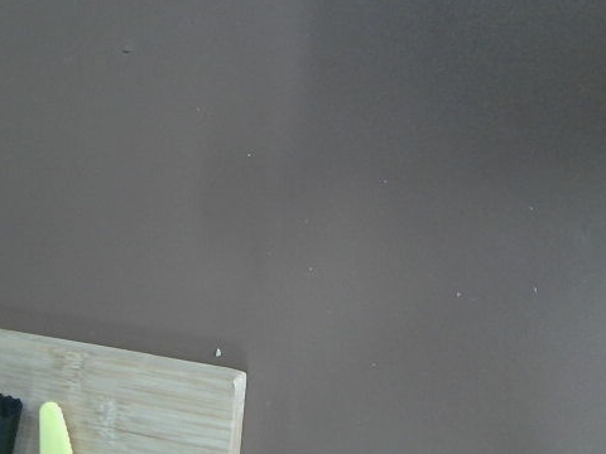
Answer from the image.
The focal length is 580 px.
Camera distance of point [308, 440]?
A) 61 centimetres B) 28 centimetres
B)

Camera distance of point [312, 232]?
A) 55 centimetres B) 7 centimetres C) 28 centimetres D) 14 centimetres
C)

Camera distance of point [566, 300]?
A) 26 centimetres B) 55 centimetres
A)

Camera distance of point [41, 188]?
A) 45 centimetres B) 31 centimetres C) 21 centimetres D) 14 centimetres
B)

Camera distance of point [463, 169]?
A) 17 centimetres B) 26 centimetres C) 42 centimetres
B)

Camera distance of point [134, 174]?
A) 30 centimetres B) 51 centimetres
A)

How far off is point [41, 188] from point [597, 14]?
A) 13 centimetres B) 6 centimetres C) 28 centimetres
C)

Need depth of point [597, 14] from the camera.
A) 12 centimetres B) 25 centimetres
B)

